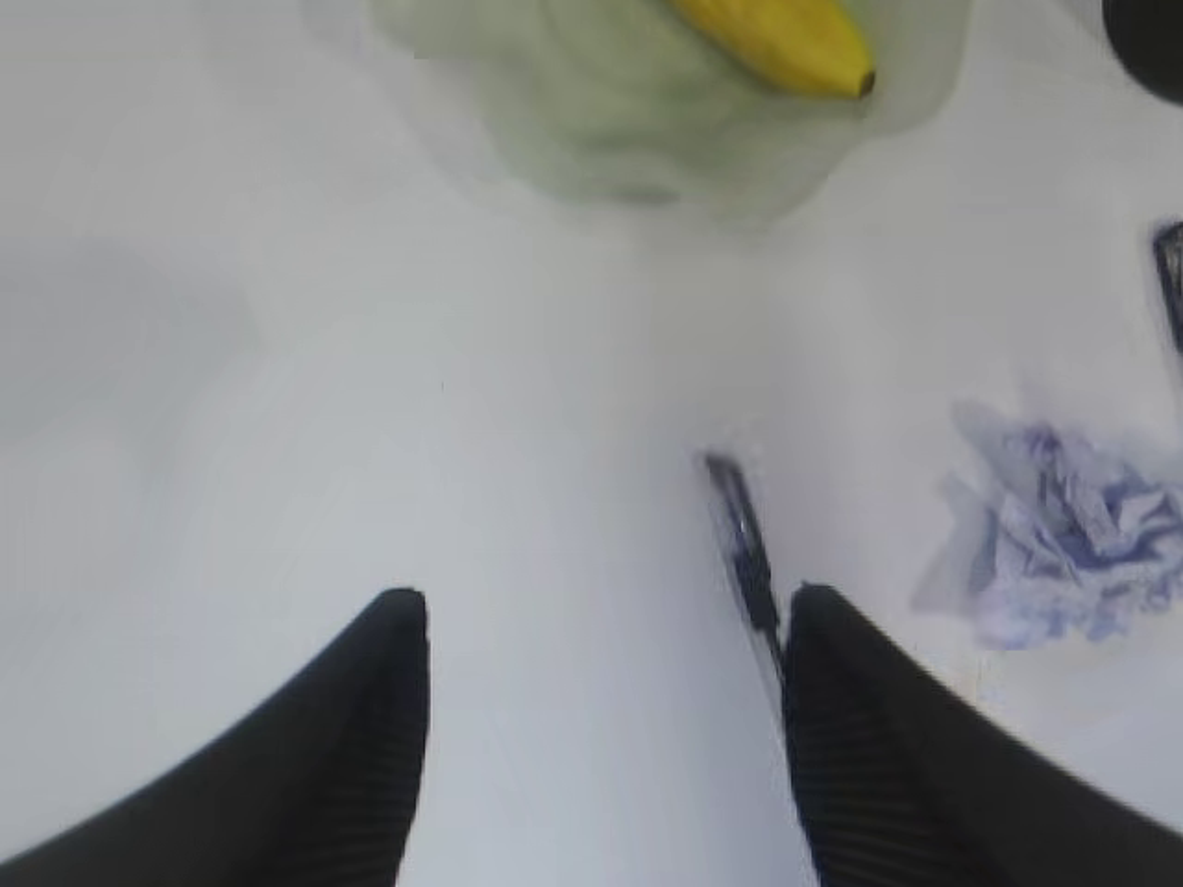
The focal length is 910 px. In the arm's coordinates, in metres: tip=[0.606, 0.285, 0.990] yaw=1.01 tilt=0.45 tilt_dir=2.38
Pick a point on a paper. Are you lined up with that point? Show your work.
Paper: at (1063, 536)
Spot straight below the gripper: (543, 537)
Offset right in the image ≈ 0.184 m
Offset up in the image ≈ 0.004 m
Image right, in the arm's axes = (cos(yaw), sin(yaw)) = (cos(1.01), sin(1.01)) = (0.532, 0.847)
Image up, in the arm's axes = (-sin(yaw), cos(yaw)) = (-0.847, 0.532)
Move = offset right × image right + offset up × image up = 0.184 × (0.532, 0.847) + 0.004 × (-0.847, 0.532) = (0.095, 0.158) m
Target = tip + move = (0.606, 0.285) + (0.095, 0.158) = (0.701, 0.443) m
Distance to move = √(0.095² + 0.158²) = 0.184 m
Lined up (within 0.02 m)? 0.184 ≥ 0.02, so no
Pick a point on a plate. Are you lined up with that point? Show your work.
Plate: at (610, 111)
Spot straight below the gripper: (543, 537)
Offset right in the image ≈ 0.023 m
Offset up in the image ≈ 0.163 m
Image right, in the arm's axes = (cos(yaw), sin(yaw)) = (cos(1.01), sin(1.01)) = (0.532, 0.847)
Image up, in the arm's axes = (-sin(yaw), cos(yaw)) = (-0.847, 0.532)
Move = offset right × image right + offset up × image up = 0.023 × (0.532, 0.847) + 0.163 × (-0.847, 0.532) = (-0.126, 0.106) m
Target = tip + move = (0.606, 0.285) + (-0.126, 0.106) = (0.480, 0.391) m
Distance to move = √((-0.126)² + 0.106²) = 0.165 m
Lined up (within 0.02 m)? 0.165 ≥ 0.02, so no
